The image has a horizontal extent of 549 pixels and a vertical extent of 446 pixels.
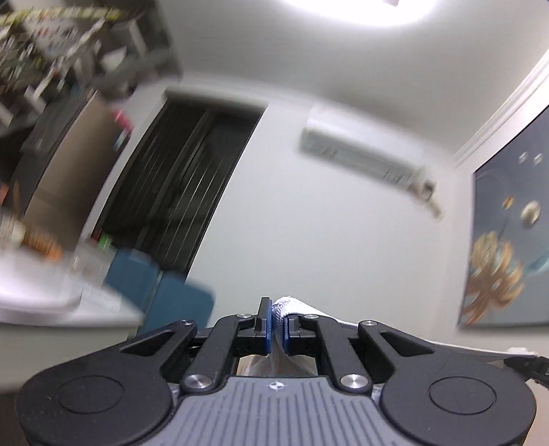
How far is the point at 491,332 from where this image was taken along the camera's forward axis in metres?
0.836

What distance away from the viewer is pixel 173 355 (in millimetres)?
70

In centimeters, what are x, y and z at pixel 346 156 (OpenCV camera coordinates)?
(47.4, -44.1, 168.6)

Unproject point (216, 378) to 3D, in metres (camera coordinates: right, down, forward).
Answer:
(-0.015, 0.039, 0.058)

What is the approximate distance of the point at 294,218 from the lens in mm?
1642

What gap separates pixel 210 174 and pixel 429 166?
1.633 m

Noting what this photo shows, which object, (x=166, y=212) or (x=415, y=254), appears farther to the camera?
(x=166, y=212)

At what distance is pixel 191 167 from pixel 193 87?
2.431 ft

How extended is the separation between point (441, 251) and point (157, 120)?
8.106ft

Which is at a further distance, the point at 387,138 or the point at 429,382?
the point at 387,138

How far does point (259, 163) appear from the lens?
1775mm

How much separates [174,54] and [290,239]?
1743 mm

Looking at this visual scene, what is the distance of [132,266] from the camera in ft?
4.748

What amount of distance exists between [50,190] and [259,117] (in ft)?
5.224

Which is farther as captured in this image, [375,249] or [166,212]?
[166,212]

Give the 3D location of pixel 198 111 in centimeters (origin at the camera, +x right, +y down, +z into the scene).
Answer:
(-63.5, -94.7, 205.2)

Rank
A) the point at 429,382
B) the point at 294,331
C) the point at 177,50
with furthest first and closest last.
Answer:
the point at 177,50, the point at 294,331, the point at 429,382

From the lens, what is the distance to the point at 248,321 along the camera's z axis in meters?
0.104

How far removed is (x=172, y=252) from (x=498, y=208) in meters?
1.995

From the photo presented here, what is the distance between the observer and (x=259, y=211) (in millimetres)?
1666

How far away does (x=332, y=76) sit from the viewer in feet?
5.147

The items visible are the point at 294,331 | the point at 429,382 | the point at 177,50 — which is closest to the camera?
the point at 429,382

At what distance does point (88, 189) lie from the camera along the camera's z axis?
1.631 metres
